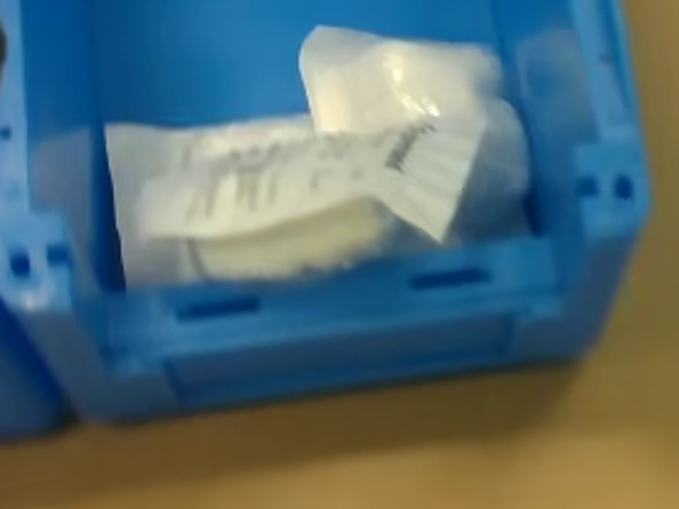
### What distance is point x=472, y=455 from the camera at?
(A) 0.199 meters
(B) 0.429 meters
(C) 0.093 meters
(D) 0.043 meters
(B) 0.429 meters

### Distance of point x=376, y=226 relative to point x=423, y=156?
0.022 meters

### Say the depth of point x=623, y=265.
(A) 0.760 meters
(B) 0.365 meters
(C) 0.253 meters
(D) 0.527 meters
(B) 0.365 meters

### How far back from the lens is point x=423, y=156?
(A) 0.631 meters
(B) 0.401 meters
(B) 0.401 meters

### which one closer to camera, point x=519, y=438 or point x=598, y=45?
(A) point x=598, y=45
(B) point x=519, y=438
(A) point x=598, y=45

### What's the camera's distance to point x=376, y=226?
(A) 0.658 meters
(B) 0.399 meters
(B) 0.399 meters

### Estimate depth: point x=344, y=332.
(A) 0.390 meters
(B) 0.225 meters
(A) 0.390 meters

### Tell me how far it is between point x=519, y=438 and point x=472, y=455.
0.014 meters

